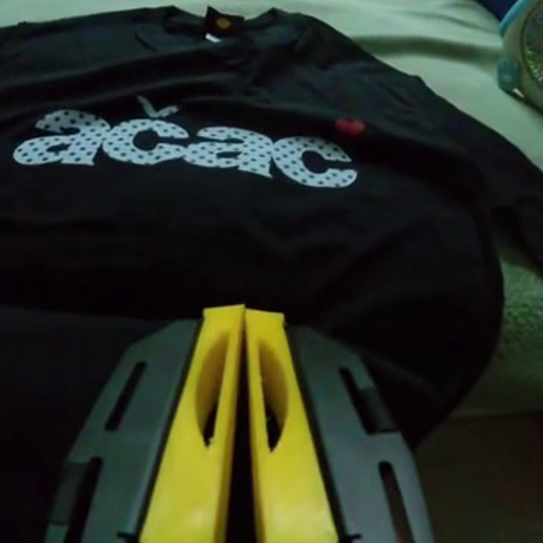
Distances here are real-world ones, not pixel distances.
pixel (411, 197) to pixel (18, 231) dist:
382 mm
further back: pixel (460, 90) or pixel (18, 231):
Pixel (460, 90)
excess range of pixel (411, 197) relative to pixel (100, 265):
102 mm
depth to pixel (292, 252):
332 mm
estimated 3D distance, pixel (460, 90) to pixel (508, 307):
438 mm
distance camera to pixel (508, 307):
373 mm
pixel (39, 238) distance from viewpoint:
297 mm
